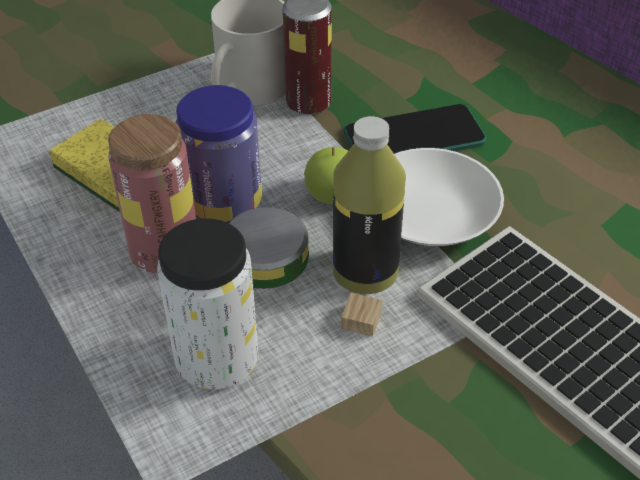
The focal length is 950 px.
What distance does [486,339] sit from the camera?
85.8 centimetres

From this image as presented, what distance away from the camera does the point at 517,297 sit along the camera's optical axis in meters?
0.889

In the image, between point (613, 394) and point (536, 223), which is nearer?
point (613, 394)

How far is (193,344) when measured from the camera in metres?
0.789

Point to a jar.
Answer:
(221, 151)

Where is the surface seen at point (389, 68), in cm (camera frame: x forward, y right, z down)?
(117.2, 8.6, -21.1)

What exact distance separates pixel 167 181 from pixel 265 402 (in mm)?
214

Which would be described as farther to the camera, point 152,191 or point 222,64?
point 222,64

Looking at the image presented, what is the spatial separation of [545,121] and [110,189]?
497 mm

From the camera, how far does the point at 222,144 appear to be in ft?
2.981

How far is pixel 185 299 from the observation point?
74.8 cm

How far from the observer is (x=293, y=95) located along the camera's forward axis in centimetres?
109.0

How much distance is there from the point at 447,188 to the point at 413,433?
0.306 metres

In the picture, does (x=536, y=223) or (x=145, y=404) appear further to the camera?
(x=536, y=223)

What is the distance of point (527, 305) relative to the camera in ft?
2.905

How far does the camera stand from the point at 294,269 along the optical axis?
2.995ft

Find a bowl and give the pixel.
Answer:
(447, 197)

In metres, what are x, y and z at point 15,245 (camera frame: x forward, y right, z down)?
(1.851, -0.592, 0.011)

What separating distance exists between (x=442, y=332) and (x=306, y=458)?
182 millimetres
